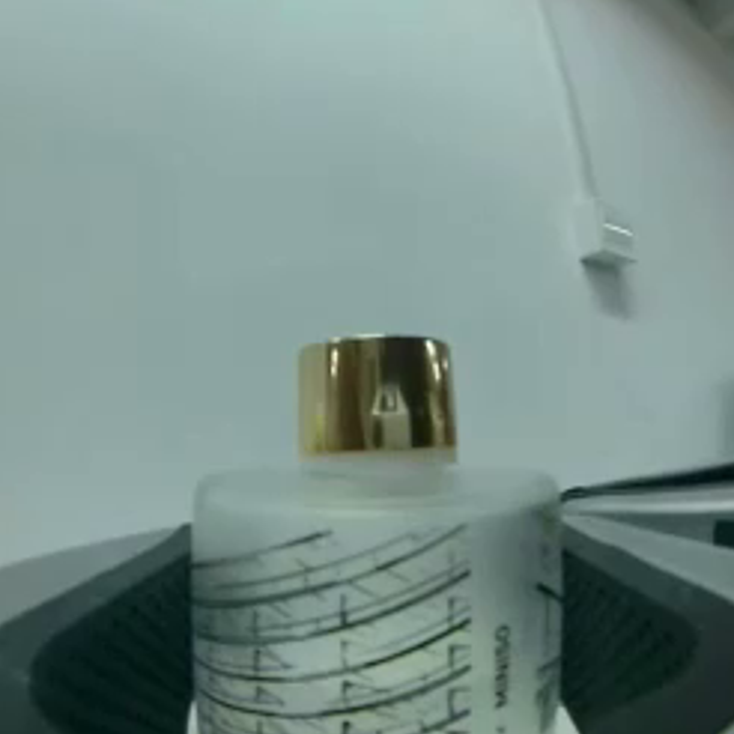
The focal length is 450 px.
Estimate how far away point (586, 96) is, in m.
0.644
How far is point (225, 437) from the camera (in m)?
0.367
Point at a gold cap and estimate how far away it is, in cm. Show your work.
Location: (380, 392)
Edges: (375, 335), (378, 451)
Span in pixels = sqrt((378 - 375)^2 + (451 - 335)^2) = 116 px
True span ≈ 2.0 cm
Distance = focal length * true span / span in pixels = 450 * 2.0 / 116 = 7.8 cm
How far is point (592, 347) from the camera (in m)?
0.544
